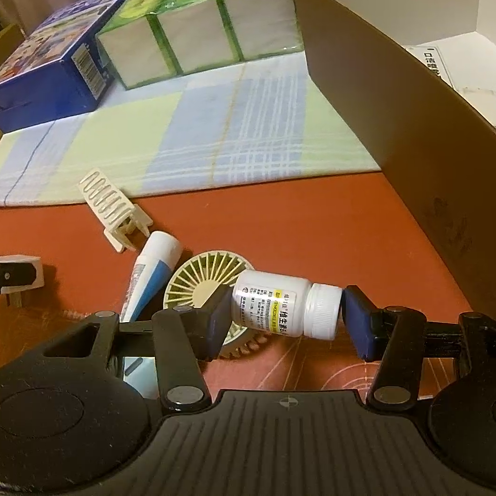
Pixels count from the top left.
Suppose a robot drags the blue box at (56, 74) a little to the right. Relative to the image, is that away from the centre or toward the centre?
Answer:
toward the centre
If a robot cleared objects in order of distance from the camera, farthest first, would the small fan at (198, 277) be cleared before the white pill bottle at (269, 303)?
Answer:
yes
